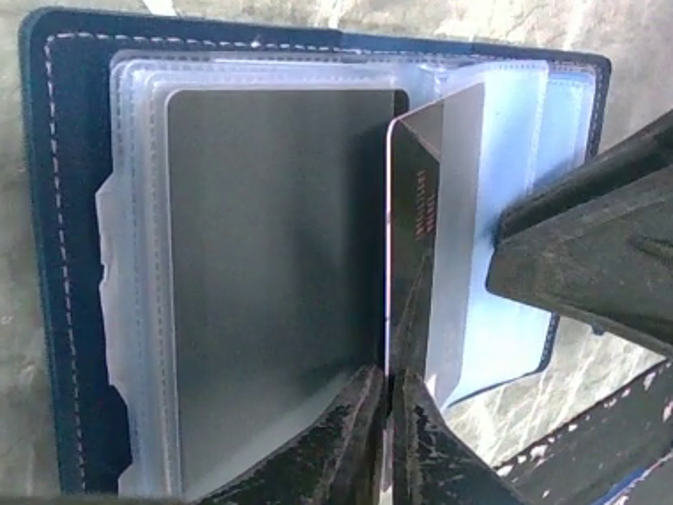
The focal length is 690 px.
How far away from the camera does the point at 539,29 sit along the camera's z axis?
0.604 ft

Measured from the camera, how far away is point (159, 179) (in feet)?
0.392

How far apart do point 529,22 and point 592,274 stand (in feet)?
0.228

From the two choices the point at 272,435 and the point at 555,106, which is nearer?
the point at 272,435

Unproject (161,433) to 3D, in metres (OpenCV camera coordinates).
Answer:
(-0.033, 0.035, 0.135)

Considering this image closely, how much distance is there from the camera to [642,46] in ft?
0.709

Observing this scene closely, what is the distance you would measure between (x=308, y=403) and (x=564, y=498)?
17.9 centimetres

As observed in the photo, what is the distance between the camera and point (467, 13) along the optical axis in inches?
6.55

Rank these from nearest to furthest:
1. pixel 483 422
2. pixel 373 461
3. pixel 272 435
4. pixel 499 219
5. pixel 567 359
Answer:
1. pixel 373 461
2. pixel 272 435
3. pixel 499 219
4. pixel 483 422
5. pixel 567 359

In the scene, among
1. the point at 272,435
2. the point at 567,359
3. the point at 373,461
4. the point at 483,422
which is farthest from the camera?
the point at 567,359

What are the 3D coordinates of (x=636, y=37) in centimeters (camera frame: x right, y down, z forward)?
(9.4, -6.8, 21.2)

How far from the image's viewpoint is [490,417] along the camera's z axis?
0.228 metres

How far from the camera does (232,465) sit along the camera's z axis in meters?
0.147

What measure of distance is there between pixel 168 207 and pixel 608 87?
14.8 centimetres

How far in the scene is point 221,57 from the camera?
0.129m

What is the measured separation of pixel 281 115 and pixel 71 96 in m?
0.034

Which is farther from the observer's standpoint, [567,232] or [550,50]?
[550,50]

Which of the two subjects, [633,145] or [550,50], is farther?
[550,50]

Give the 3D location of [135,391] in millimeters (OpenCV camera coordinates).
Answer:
(-38, 26, 134)

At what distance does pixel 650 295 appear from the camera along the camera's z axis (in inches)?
6.12

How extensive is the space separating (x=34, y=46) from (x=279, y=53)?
44mm

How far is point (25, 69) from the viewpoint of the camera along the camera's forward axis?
4.49 inches

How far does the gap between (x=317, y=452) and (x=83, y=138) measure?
6.6 cm
